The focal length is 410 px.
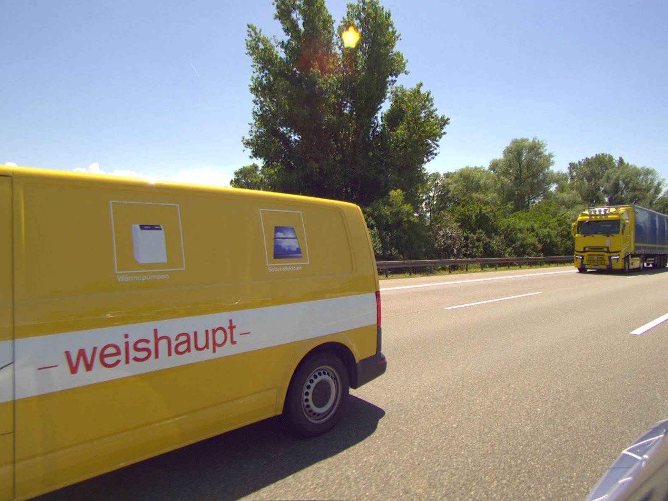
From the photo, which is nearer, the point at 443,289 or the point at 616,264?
the point at 443,289

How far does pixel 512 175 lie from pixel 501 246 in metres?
28.1

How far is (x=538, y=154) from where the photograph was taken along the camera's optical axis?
6130 centimetres

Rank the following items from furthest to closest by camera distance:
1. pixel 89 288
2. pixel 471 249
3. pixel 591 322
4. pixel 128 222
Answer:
pixel 471 249 → pixel 591 322 → pixel 128 222 → pixel 89 288

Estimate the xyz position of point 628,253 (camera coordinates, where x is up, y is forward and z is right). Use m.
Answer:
(-0.15, 25.71, 17.21)

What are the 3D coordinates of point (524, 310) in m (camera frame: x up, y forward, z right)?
(-1.33, 9.89, 4.34)

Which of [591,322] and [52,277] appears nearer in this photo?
[52,277]

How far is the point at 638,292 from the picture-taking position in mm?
14087

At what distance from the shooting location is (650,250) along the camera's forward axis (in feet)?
95.8

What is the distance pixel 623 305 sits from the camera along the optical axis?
1112cm

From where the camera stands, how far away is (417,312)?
9.55m

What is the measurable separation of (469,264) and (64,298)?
29.6 m

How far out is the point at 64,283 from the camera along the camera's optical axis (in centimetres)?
228

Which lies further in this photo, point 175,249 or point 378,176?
point 378,176

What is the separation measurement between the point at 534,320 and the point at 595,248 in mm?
21456

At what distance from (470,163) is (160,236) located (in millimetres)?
65695

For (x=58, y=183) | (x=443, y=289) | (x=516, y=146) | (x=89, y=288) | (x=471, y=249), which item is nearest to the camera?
(x=58, y=183)

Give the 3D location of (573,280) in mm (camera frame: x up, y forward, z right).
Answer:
(-1238, 18860, 10341)

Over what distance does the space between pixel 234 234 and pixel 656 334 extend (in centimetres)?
777

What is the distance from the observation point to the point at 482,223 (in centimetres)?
3446

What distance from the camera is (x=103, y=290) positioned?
2127 mm

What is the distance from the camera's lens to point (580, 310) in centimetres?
1015

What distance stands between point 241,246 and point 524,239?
38356mm
